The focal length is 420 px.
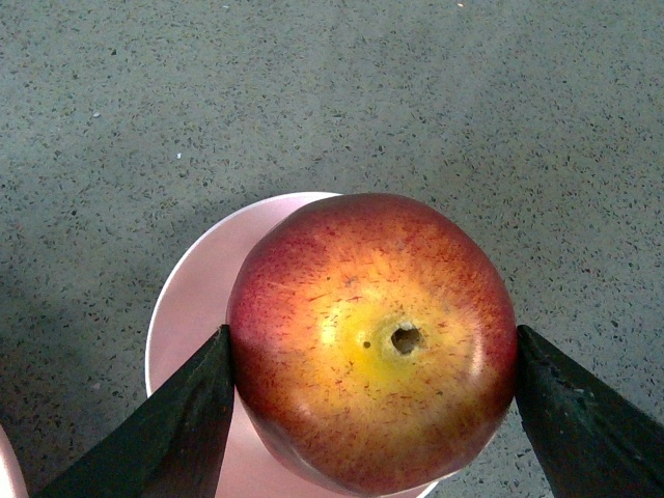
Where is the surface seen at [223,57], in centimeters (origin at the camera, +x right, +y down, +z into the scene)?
(-6.3, -11.5, 24.0)

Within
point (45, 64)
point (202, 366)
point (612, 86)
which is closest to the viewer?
point (202, 366)

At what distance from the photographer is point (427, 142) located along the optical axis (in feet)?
0.775

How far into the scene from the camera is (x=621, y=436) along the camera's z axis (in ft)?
0.218

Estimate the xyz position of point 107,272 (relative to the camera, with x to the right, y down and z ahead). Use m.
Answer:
(-0.101, 0.008, 0.186)

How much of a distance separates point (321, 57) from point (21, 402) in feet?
0.752

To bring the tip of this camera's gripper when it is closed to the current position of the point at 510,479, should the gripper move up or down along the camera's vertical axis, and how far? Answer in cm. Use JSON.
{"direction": "down", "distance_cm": 7.6}

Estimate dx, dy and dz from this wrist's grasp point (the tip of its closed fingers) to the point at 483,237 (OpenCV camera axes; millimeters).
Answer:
(72, -31, 117)

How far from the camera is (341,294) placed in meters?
0.085

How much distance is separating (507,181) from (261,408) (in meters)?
0.200

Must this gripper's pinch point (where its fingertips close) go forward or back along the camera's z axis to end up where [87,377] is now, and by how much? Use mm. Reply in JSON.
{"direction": "forward", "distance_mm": 67}

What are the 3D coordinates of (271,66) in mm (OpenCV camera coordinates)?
(-35, -110, 241)

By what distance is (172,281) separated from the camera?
14.6 centimetres

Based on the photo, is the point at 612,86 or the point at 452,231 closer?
the point at 452,231

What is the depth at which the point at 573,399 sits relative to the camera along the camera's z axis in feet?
0.252

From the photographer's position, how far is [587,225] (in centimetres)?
23.0

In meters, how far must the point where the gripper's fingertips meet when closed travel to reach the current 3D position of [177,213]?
0.137

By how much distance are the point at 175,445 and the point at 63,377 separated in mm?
129

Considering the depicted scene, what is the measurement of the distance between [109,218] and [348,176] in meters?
0.120

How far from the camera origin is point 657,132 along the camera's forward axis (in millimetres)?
262

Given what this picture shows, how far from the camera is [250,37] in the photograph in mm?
248

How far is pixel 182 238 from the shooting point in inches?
7.76

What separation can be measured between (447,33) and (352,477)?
27.7 centimetres

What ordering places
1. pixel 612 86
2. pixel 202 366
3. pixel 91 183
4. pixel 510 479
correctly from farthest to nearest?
1. pixel 612 86
2. pixel 91 183
3. pixel 510 479
4. pixel 202 366

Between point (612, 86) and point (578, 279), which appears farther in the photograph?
point (612, 86)

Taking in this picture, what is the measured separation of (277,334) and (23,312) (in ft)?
0.489

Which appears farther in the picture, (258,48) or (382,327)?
(258,48)
